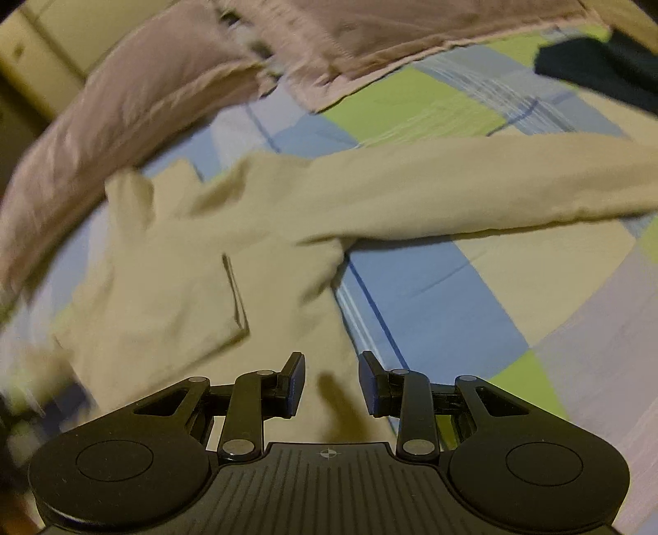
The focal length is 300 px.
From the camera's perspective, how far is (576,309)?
0.526 ft

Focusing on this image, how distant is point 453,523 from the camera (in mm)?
36

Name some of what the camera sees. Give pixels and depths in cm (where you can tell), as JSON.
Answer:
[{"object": "patchwork bedspread", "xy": [432, 296], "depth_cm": 20.6}, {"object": "cream long-sleeved sweater", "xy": [198, 264], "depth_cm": 29.9}, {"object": "dark garment", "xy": [596, 69]}]

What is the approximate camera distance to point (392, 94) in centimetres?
31.4

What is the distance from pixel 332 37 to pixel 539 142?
302 millimetres

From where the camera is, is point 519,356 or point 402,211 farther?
point 402,211

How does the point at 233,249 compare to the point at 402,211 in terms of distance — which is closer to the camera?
the point at 402,211

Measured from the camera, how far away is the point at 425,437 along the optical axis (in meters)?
0.06

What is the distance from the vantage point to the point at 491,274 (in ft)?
0.64

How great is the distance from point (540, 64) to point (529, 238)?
11.95 inches

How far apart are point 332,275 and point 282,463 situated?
18.7 cm

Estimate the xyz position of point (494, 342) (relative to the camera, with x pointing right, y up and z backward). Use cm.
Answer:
(10.7, -3.5, -17.6)

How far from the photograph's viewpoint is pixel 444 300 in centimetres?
20.1

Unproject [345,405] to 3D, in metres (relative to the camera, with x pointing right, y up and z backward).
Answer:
(0.012, -0.077, -0.191)

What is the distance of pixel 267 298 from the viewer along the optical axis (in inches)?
9.77

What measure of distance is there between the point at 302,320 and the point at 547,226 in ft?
0.68

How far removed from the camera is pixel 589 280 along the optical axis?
0.16 m

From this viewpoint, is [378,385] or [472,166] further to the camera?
[472,166]
